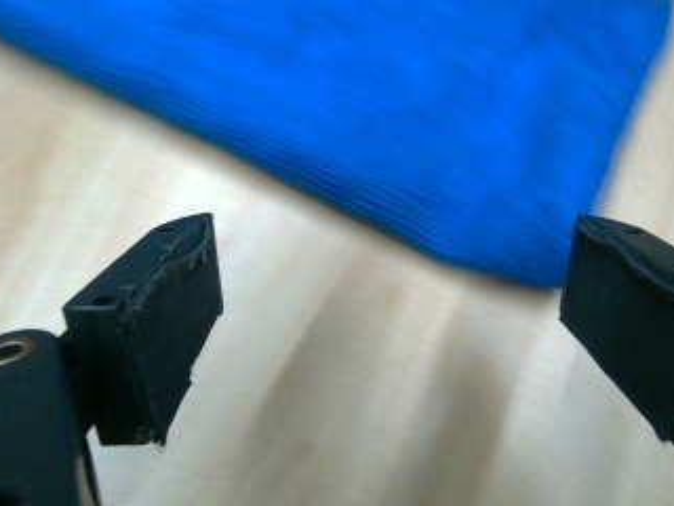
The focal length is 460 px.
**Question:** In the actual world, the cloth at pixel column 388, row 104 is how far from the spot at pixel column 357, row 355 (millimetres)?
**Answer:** 89

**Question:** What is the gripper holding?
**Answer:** Nothing

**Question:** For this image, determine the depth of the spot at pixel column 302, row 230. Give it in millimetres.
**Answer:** 141

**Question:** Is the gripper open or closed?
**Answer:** Open

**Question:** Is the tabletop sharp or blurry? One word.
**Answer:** Blurry

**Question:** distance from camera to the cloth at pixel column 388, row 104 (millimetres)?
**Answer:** 161

